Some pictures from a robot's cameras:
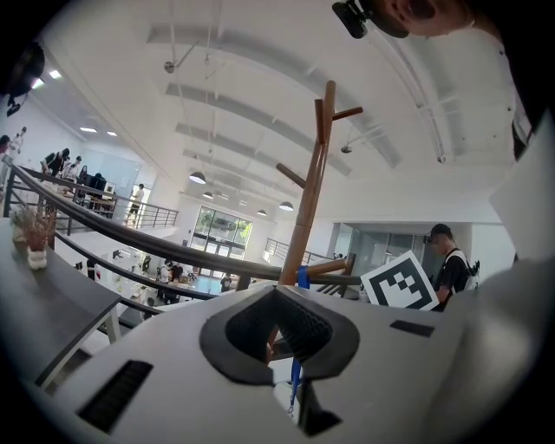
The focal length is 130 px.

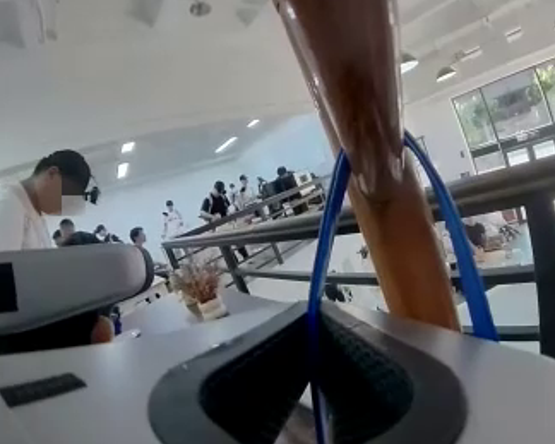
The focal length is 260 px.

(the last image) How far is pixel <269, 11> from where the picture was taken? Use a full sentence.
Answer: Pixel <269, 11> lies at roughly 3.25m from the camera.
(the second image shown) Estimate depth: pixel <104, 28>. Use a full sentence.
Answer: Looking through the camera, pixel <104, 28> is about 2.44m away.
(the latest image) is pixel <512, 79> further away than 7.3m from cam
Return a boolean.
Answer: false
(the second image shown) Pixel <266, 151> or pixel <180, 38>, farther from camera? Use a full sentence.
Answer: Between pixel <266, 151> and pixel <180, 38>, the one lying at greater depth is pixel <266, 151>.
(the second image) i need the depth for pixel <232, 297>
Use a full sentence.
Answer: Pixel <232, 297> appears at a camera distance of 1.21m.
